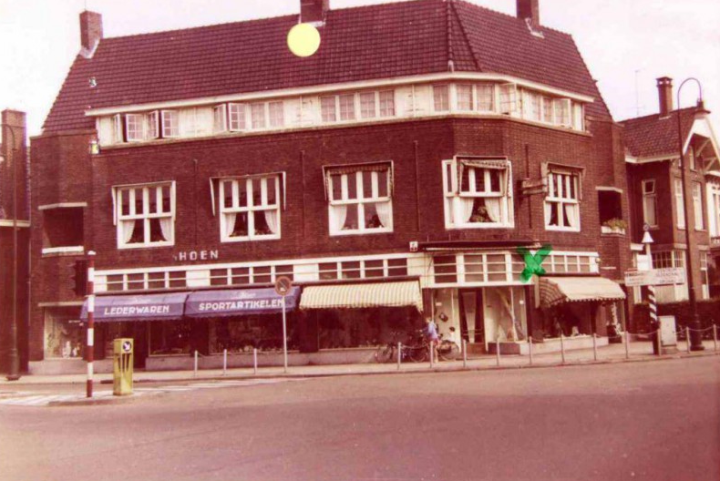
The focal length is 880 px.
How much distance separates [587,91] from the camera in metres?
37.0

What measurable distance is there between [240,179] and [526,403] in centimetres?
2067

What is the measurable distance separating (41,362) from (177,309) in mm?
6510

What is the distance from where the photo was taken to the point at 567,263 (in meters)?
33.0

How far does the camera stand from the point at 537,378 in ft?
64.2

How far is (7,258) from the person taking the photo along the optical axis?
37390 millimetres

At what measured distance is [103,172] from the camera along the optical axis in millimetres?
34107

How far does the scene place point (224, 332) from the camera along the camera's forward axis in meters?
32.9

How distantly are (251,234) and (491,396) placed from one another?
18.5 m

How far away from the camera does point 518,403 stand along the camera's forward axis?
46.9 ft

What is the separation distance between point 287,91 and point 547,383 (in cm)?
1796

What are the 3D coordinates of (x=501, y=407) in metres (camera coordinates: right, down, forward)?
(2.22, 2.62, 13.77)

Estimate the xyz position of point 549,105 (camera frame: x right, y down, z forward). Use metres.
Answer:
(7.24, -5.18, 33.72)

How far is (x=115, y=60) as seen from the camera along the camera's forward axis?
120 ft

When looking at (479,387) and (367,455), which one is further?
(479,387)

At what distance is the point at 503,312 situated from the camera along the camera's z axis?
1246 inches

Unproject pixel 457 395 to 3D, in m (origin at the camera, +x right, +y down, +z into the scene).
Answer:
(1.80, 2.85, 16.14)

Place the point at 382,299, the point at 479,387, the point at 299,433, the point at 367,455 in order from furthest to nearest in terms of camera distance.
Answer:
the point at 382,299
the point at 479,387
the point at 299,433
the point at 367,455

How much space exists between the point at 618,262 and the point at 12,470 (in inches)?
1146

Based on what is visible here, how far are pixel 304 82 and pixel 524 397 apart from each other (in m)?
20.2

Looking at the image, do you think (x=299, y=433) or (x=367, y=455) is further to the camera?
(x=299, y=433)

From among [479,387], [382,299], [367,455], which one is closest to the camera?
[367,455]
